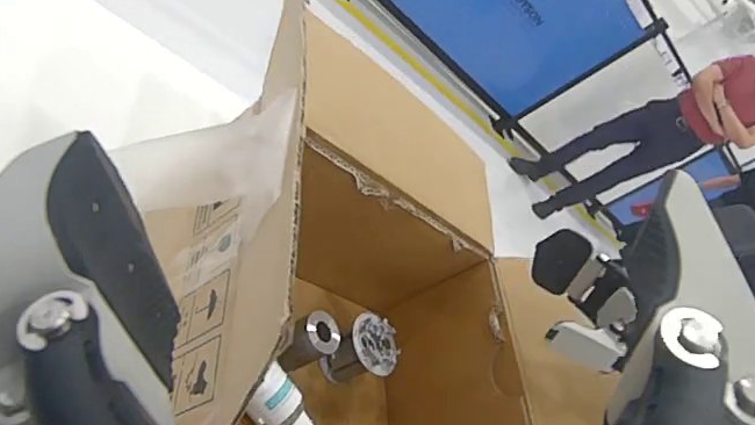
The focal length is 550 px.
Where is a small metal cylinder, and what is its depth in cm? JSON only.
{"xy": [372, 350], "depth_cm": 49.7}
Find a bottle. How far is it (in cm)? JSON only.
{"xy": [279, 404], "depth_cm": 41.4}
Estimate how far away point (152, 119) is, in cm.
52.4
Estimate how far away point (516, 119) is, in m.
3.573
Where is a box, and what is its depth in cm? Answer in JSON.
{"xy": [376, 217], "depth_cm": 48.8}
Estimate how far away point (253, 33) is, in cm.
194.6
